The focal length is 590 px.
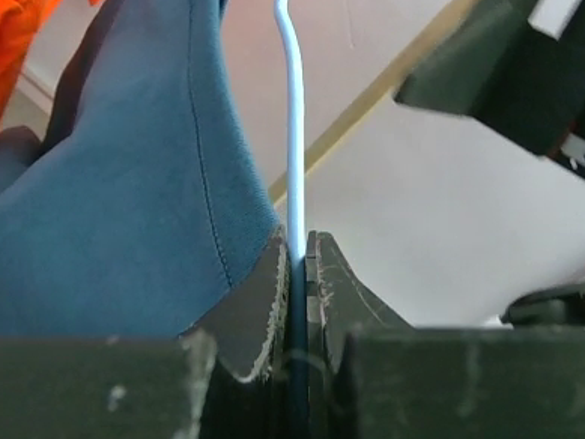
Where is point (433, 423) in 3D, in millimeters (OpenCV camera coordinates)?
(8, 11, 32)

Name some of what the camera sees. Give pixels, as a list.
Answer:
- hanger [290,104]

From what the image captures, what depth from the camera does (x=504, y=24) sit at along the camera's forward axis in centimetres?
23.3

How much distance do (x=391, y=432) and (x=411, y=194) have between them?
0.760 metres

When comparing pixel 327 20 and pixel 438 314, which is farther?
pixel 438 314

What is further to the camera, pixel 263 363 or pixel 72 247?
pixel 72 247

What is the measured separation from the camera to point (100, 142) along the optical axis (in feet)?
0.701

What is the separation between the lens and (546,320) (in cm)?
52.5

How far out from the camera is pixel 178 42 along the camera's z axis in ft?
0.661

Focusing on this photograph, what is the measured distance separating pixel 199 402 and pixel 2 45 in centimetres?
39.9

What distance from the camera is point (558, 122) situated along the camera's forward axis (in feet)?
0.795

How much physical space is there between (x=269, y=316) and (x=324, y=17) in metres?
0.644

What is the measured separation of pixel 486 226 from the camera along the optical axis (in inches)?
30.29

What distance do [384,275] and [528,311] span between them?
33.1cm

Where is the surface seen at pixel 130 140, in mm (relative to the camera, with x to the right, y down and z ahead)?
(-56, -27, 205)

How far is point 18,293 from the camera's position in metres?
0.226

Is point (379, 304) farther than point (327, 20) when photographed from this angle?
No

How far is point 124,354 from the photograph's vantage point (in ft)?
0.114
